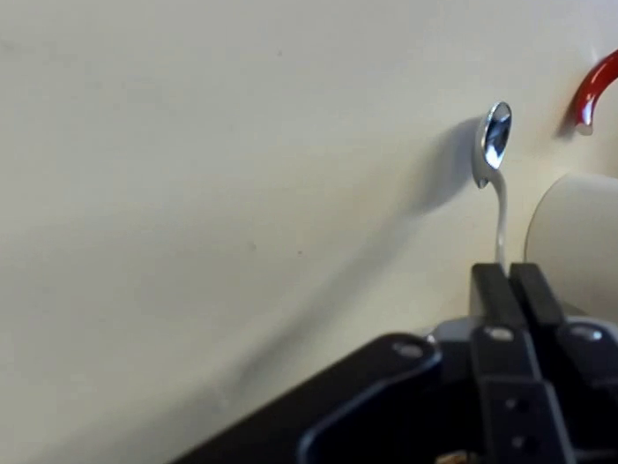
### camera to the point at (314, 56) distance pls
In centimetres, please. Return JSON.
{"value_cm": 22.8}

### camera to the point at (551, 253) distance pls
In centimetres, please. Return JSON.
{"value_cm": 31.6}

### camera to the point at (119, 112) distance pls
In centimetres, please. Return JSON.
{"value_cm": 19.8}

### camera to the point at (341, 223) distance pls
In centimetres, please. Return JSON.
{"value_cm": 25.7}

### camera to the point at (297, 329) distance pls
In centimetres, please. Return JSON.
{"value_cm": 26.1}

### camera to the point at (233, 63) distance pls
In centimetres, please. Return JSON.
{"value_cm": 21.2}

